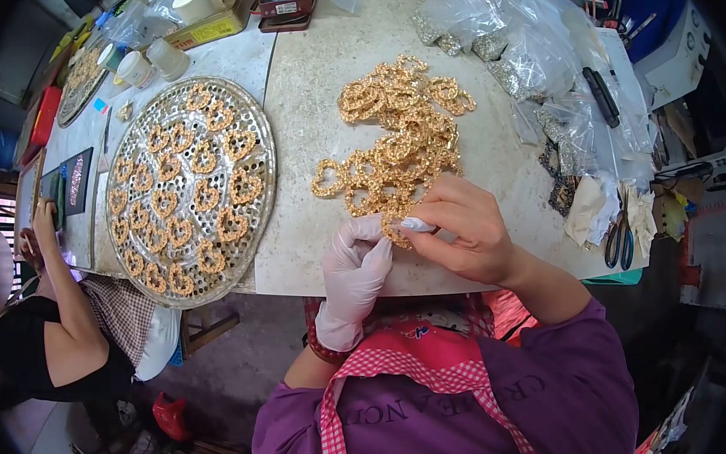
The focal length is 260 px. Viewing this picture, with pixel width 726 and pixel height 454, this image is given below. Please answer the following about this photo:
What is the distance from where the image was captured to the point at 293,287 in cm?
31.6

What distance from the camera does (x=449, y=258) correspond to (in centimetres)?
21.3

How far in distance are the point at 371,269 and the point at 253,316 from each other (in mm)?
1024

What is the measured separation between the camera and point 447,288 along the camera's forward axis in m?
0.326

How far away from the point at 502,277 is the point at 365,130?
0.242m

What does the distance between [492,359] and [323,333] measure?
19.9 cm

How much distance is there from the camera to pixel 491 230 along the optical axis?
18.6cm

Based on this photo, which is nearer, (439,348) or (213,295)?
(439,348)

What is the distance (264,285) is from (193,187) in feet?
0.590

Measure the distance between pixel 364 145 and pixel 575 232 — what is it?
347 millimetres

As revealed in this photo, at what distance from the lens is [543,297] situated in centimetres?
24.5

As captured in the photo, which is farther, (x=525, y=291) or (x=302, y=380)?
(x=302, y=380)

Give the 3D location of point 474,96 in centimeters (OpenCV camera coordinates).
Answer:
(16.5, -19.5, 33.3)

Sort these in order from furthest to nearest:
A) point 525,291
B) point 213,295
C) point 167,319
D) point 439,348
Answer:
point 167,319 → point 213,295 → point 439,348 → point 525,291

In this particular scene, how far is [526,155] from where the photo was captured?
1.084 feet

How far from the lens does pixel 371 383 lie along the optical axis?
0.850 ft

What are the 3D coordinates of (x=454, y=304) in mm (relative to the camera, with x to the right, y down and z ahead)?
(170, 143, 454)

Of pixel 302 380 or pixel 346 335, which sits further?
pixel 302 380

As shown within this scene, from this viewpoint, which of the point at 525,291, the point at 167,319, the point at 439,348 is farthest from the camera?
the point at 167,319

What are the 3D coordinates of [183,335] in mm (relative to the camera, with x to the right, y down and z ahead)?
(-546, 327, 613)

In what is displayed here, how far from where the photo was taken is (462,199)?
20.2cm

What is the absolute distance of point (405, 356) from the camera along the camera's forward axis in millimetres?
250

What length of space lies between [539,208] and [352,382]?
350mm
